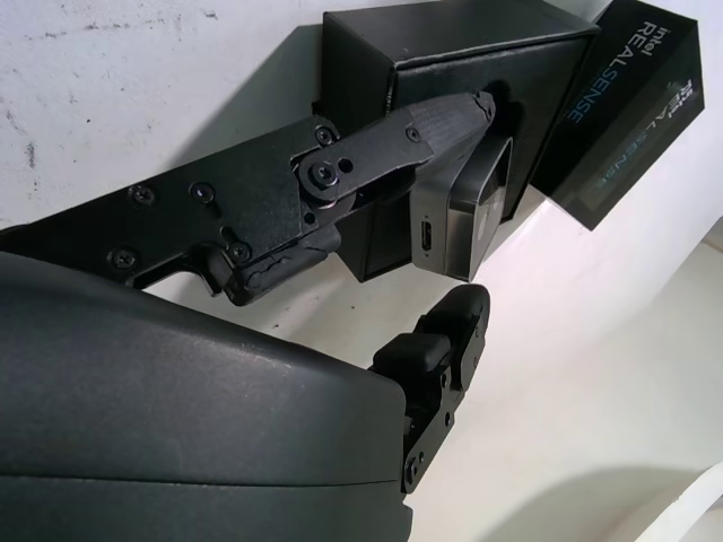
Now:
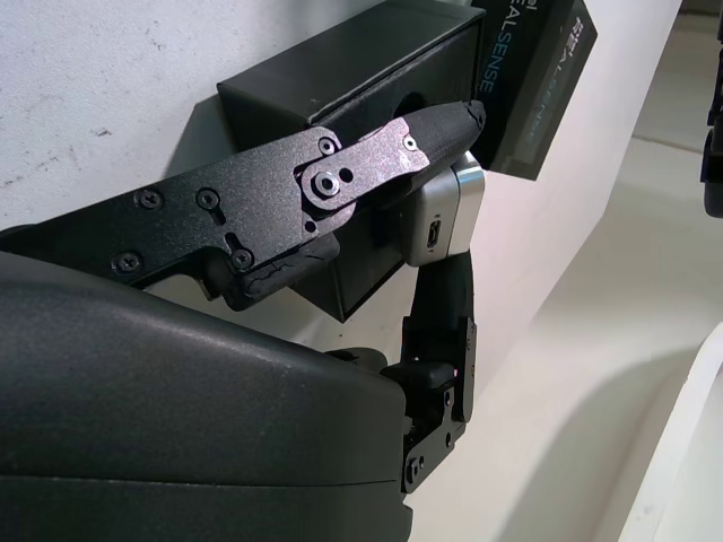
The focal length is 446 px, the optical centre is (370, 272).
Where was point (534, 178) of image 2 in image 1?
[591, 229]
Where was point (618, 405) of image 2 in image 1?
[596, 499]
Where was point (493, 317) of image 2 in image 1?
[502, 359]
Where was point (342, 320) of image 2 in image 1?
[362, 280]
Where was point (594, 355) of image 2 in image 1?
[590, 440]
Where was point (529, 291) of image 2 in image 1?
[547, 350]
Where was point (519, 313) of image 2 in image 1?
[529, 367]
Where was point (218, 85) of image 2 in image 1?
[325, 13]
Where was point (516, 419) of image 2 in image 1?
[490, 473]
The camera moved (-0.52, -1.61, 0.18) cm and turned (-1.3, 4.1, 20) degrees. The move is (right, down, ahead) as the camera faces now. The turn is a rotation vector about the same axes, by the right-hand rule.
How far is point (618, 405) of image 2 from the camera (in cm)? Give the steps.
In image 1: (596, 499)
Lens distortion: small
With the camera's turn undone = (596, 499) rotated by (1.3, -4.1, -20) degrees = (614, 397)
Parallax in y = 397 - 405 = -8 px, too small to triangulate
Depth ~ 95.9 cm
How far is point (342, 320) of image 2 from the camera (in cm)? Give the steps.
In image 1: (362, 280)
Lens distortion: small
With the camera's turn undone = (362, 280) rotated by (1.3, -4.1, -20) degrees = (332, 278)
Parallax in y = 278 - 320 = -42 px
Pixels from centre = 278 - 272 = 6 px
Depth = (focal length * move down - pixels from centre * move ahead) / parallax = (446 * (-1.61) - 6 * 0.18) / (-42) = (-718.06 - 1.08) / (-42) = -719.14 / (-42) = 17.1 cm
